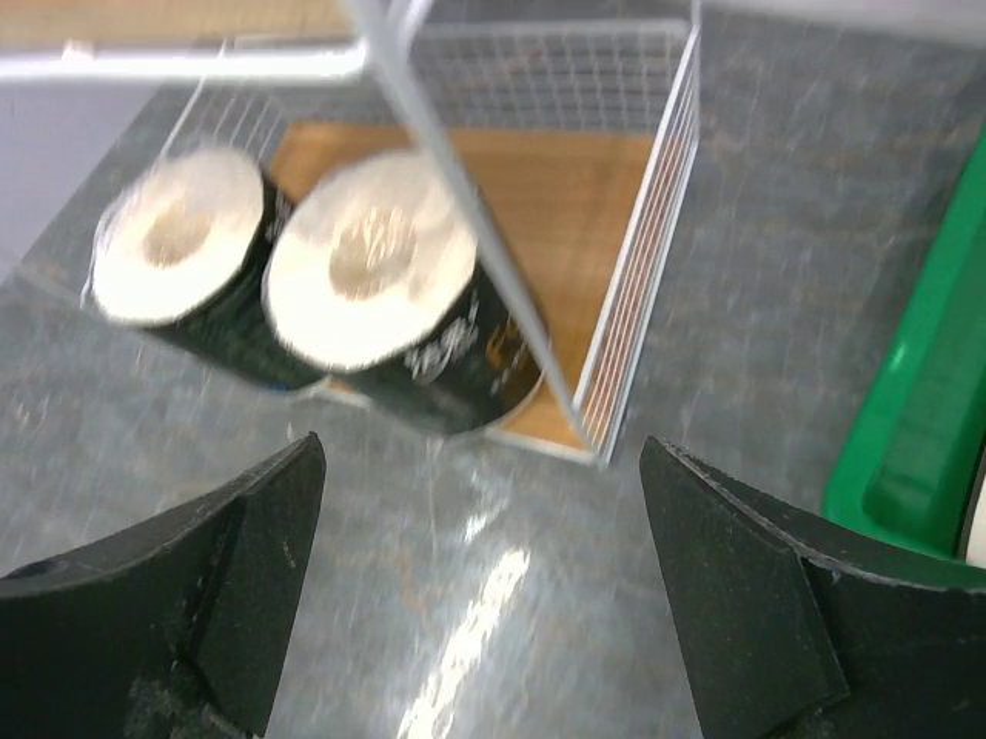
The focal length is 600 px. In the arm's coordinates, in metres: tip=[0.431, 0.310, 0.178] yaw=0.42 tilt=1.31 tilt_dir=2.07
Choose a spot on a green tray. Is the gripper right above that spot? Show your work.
Green tray: pixel (905, 468)
Where the gripper would land: (582, 547)
Gap right in the picture ~ 0.142 m
Gap up in the picture ~ 0.024 m
Picture right, in the arm's axes = (cos(yaw), sin(yaw)) = (cos(0.42), sin(0.42)) = (0.913, 0.408)
Picture up, in the arm's axes = (-sin(yaw), cos(yaw)) = (-0.408, 0.913)
Move = gap right * picture right + gap up * picture up = 0.142 * (0.913, 0.408) + 0.024 * (-0.408, 0.913) = (0.120, 0.080) m
New position = tip + move = (0.431, 0.310) + (0.120, 0.080) = (0.551, 0.390) m
Distance to move = sqrt(0.120**2 + 0.080**2) = 0.144 m
Lined up (within 0.02 m)? 0.144 >= 0.02, so no
